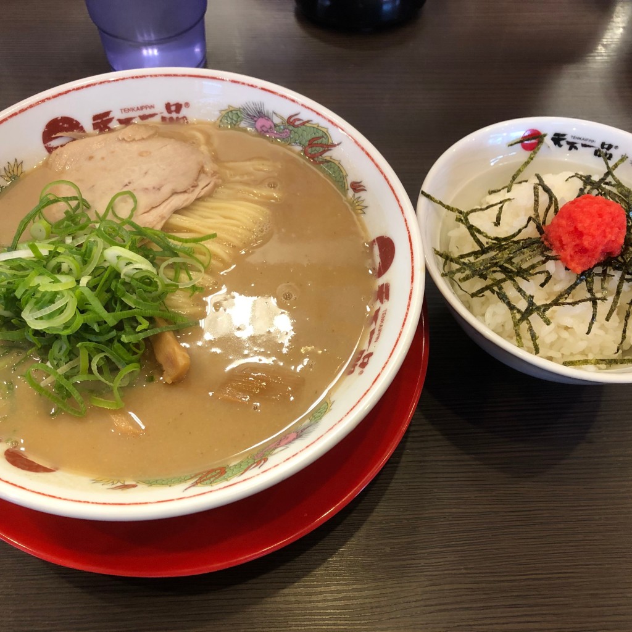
Determine the length of the chashu pork slice at [136, 171]. (Unit: metres)
0.081 metres
Edge to edge, how wide is the red fish roe topping at [586, 232]? (Unit: metres)
0.035 metres
